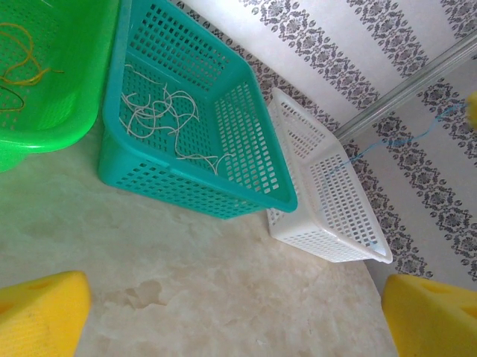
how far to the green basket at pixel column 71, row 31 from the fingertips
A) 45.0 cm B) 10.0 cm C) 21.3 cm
A
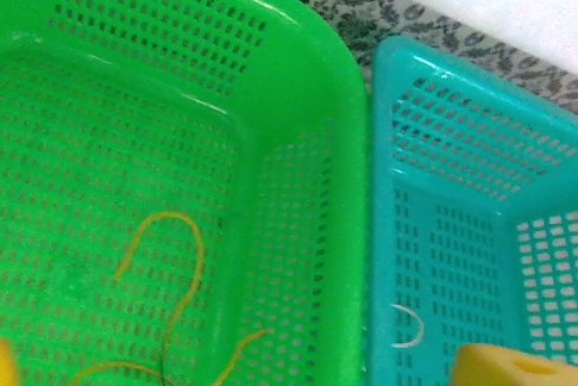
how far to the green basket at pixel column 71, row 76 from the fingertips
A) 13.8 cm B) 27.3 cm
B
